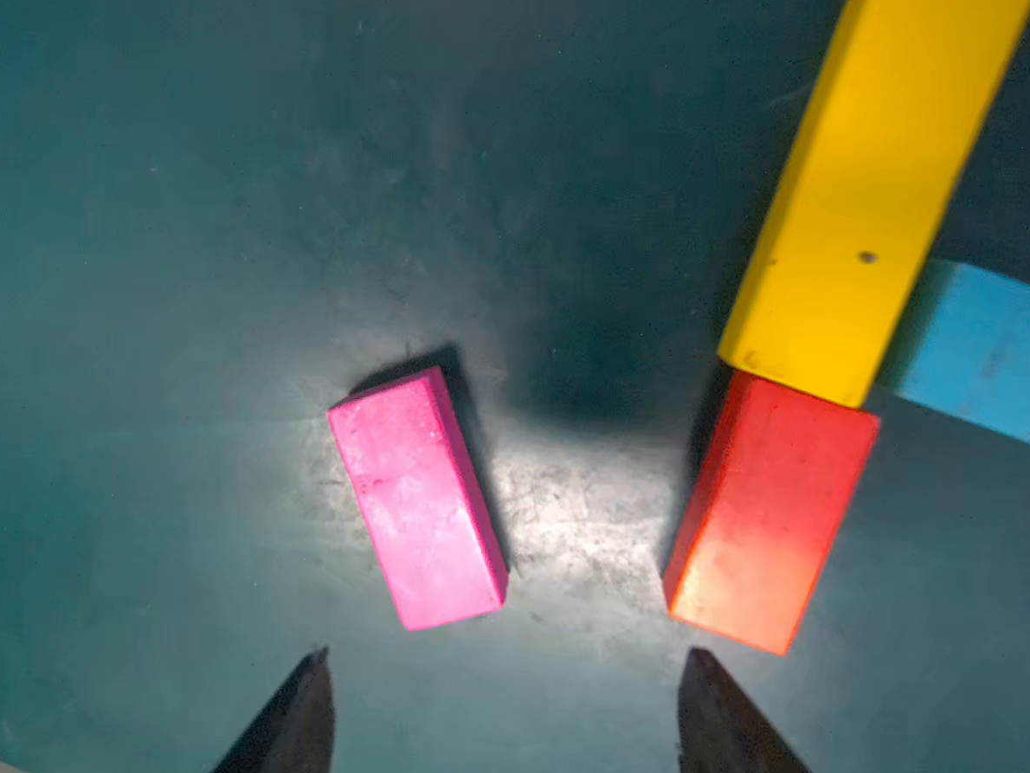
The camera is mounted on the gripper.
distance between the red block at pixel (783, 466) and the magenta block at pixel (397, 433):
93 millimetres
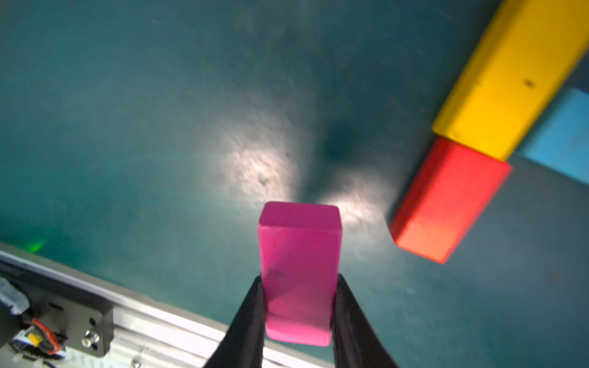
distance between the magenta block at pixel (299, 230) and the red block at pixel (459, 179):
89 millimetres
